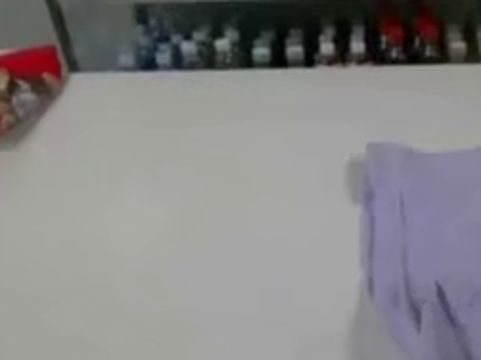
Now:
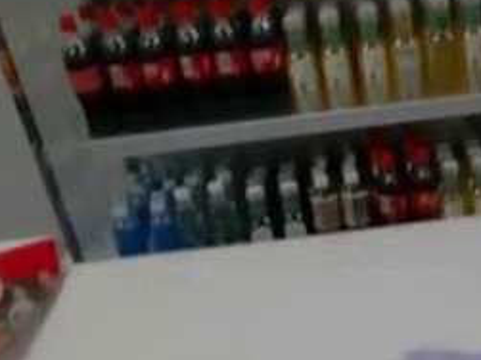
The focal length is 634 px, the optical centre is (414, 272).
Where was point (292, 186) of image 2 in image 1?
[298, 51]
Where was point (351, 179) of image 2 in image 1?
[358, 49]
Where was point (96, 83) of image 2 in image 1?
out of view
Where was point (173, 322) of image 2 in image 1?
[163, 123]
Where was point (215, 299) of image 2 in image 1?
[203, 109]
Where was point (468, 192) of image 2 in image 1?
hidden
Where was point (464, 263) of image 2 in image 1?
[438, 99]
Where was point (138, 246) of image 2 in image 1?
hidden
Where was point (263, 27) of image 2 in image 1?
out of view
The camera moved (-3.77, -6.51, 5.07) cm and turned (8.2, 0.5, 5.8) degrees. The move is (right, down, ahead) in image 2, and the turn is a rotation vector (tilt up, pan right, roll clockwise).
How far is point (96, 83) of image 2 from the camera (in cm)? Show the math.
Same point in image 1: out of view, so can't triangulate
Estimated depth: about 124.1 cm
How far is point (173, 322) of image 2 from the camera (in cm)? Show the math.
Same point in image 1: (163, 123)
Lens distortion: small
With the camera's turn undone = (163, 123) rotated by (-8.2, -0.5, -5.8) degrees = (153, 241)
Parallax in y = 241 - 322 = -81 px
Pixels from centre = 241 - 272 = -31 px
Depth = (focal length * move down - pixels from centre * move ahead) / parallax = (634 * (-6.51) - (-31) * 5.07) / (-81) = (-4127.34 - (-157.17)) / (-81) = -3970.17 / (-81) = 49.0 cm
